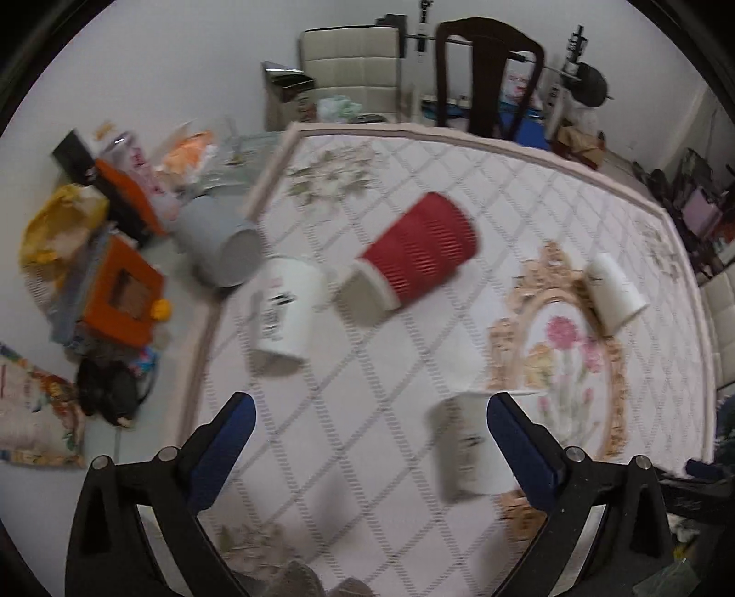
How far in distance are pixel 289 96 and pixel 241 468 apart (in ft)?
3.289

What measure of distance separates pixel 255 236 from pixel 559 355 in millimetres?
394

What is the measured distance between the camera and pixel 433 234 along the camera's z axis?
0.893 feet

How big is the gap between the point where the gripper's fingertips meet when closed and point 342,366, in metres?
0.165

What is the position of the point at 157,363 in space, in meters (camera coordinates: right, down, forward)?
(-0.290, 0.071, 0.301)

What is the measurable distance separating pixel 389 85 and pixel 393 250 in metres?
1.109

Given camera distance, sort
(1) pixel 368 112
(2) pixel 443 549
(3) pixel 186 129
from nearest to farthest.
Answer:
(2) pixel 443 549 → (3) pixel 186 129 → (1) pixel 368 112

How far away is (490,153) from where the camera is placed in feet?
1.452

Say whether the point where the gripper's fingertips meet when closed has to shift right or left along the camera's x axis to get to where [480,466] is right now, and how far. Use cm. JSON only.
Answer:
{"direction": "right", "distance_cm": 9.8}

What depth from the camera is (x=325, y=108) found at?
89.4 centimetres

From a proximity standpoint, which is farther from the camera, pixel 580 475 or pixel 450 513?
pixel 450 513

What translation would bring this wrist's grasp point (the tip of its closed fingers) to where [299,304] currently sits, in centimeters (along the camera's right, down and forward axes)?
(-6.7, -4.2, 13.7)

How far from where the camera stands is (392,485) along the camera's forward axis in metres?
0.238

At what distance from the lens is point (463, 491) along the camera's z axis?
230 millimetres

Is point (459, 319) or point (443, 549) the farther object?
point (459, 319)

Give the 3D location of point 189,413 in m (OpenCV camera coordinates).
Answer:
(-0.214, 0.121, 0.270)

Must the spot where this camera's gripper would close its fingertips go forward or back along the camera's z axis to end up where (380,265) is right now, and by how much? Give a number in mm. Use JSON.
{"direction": "forward", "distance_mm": 139}

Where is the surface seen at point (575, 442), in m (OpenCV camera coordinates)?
(0.239, 0.152, 0.237)

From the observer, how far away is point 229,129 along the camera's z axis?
45.5 centimetres

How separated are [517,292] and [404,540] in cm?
31.1

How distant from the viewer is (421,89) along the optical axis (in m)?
1.588

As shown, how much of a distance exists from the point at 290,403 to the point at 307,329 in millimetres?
81

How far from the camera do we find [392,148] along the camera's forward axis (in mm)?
446

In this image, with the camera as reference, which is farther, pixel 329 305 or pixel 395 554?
pixel 329 305

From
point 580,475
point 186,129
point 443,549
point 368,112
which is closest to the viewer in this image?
point 580,475

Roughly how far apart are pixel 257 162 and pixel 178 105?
311 millimetres

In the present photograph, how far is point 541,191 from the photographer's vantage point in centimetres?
39.9
